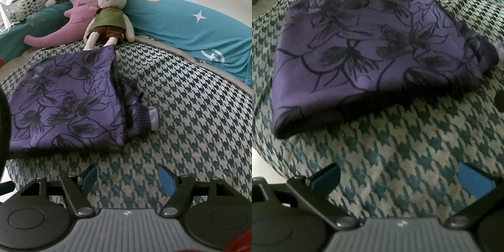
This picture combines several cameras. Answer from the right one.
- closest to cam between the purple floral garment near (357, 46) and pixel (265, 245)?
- pixel (265, 245)
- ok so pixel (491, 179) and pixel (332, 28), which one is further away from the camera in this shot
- pixel (332, 28)
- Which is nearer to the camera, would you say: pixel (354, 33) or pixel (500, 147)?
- pixel (500, 147)
